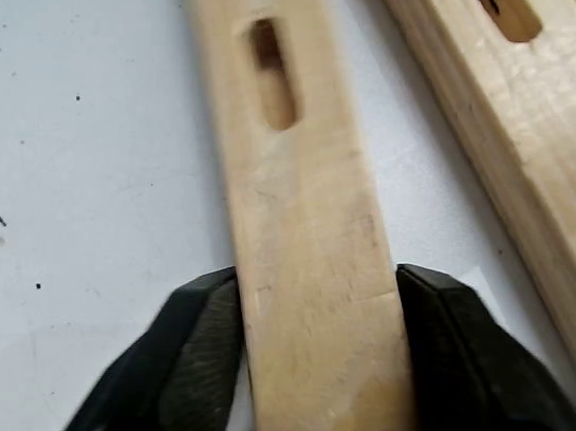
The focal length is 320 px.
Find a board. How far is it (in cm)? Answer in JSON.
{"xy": [332, 390], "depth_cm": 7.2}
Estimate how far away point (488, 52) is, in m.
0.088
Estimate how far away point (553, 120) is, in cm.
8.5
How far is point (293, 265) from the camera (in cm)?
7.9
